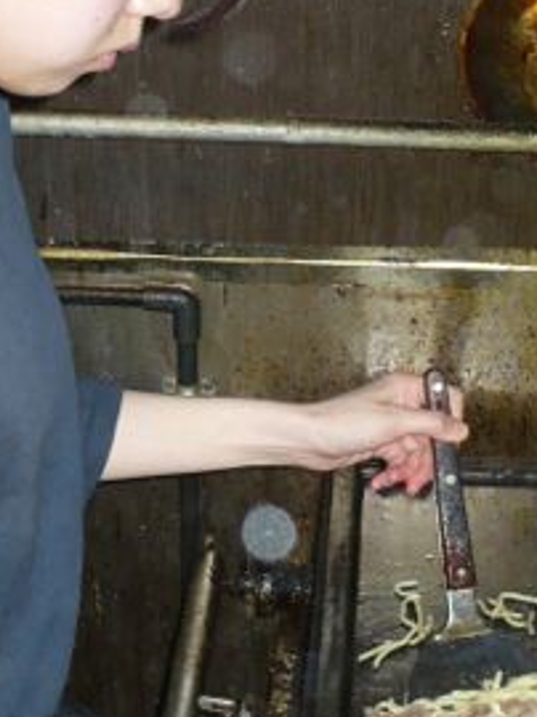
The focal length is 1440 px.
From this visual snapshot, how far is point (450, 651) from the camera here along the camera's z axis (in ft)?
8.93

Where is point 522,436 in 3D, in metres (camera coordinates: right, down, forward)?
(0.68, 0.21, 3.88)

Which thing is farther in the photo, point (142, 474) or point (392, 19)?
point (392, 19)

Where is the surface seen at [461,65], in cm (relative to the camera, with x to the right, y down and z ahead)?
(49, -75, 370)

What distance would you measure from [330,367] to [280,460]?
4.54 feet

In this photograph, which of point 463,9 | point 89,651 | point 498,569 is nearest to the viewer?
point 498,569

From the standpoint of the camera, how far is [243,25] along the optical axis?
3.67 metres

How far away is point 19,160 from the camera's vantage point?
3864 mm

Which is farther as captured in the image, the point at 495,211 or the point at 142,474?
the point at 495,211

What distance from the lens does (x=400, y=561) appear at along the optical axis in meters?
2.98

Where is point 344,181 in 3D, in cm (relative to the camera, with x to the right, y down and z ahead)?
(20, -47, 383)

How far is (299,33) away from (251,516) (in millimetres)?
1364

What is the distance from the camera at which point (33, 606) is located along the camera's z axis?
6.08 ft

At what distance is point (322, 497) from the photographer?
123 inches

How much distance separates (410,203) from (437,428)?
137 centimetres

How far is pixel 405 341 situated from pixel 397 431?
4.19 ft

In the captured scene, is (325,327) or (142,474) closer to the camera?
(142,474)

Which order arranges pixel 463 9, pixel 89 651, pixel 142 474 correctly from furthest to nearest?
pixel 89 651, pixel 463 9, pixel 142 474

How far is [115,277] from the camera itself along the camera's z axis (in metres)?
3.88

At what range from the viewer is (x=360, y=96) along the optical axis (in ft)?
12.3

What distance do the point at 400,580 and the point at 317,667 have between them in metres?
0.36

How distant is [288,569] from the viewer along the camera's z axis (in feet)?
9.71

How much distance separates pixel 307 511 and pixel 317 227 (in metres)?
0.83
